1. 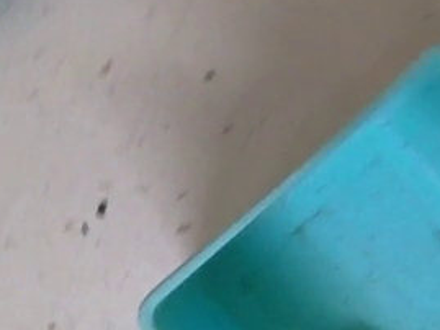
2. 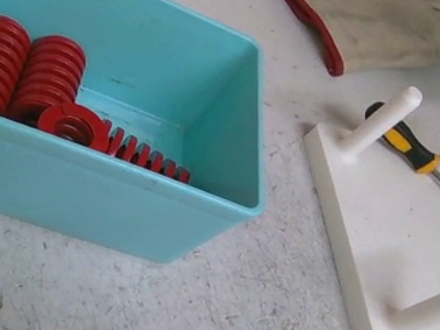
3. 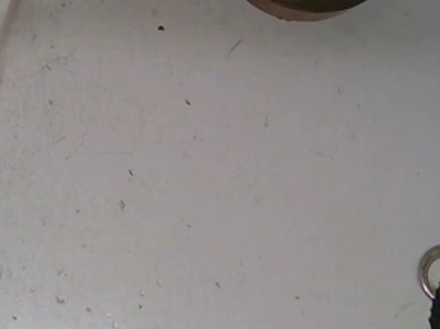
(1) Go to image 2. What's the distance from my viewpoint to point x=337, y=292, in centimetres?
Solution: Around 31.5 cm.
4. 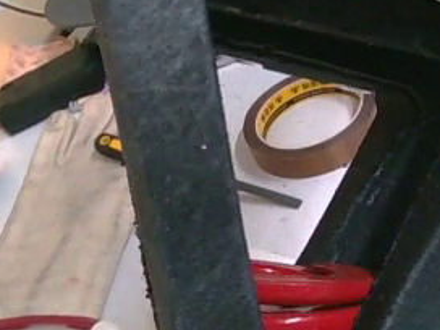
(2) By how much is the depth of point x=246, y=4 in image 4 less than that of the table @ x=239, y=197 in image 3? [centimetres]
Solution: 24.3 cm.
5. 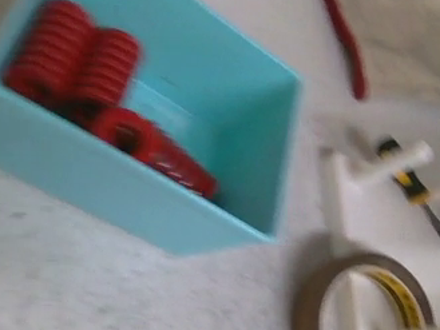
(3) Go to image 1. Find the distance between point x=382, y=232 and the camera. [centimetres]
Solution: Around 22.4 cm.
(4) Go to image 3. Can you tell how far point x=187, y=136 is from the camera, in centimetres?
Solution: Around 30.1 cm.
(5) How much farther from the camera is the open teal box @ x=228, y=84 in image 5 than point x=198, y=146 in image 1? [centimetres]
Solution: 7.7 cm.
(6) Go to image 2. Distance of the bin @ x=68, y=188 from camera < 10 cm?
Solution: No.
